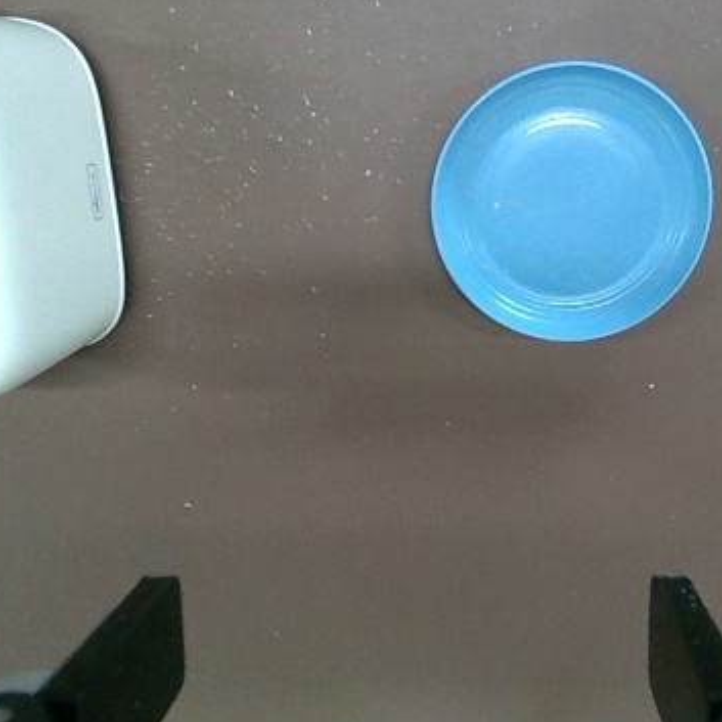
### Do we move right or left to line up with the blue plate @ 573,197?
right

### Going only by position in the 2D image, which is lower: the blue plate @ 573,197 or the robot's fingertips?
the robot's fingertips

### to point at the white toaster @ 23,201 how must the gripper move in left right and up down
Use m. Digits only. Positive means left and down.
[+0.243, -0.089]

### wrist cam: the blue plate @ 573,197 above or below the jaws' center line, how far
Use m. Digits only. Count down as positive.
-0.095

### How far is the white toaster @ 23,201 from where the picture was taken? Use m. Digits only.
0.446

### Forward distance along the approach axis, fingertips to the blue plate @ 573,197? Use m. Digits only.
0.420

